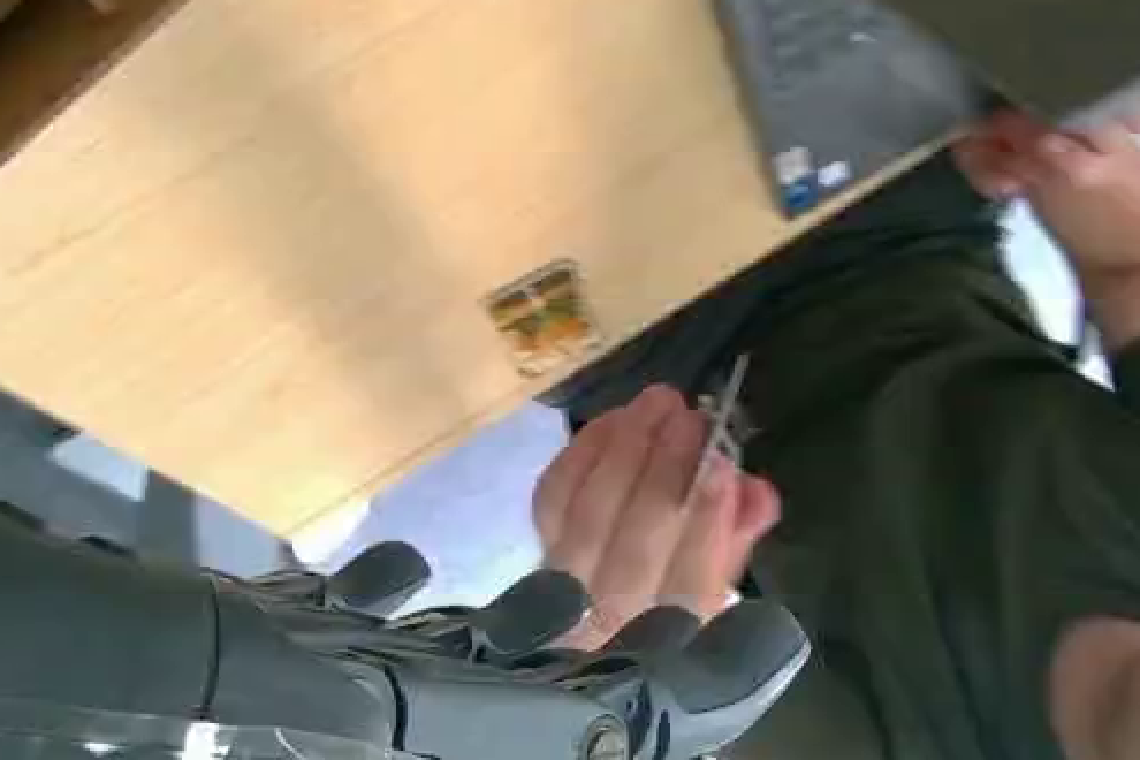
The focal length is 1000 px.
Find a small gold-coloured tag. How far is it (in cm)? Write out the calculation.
Position in the image: (537, 314)
Opposite edges: (505, 340), (585, 300)
Size in pixels = √((585 − 505)² + (340 − 300)²) = 89 px
Physical size ≈ 5.5 cm
Depth = focal length × physical size / size in pixels = 1000 × 5.5 / 89 = 61.8 cm
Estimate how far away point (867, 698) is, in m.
0.69
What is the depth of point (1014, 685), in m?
0.67
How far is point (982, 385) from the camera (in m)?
0.78
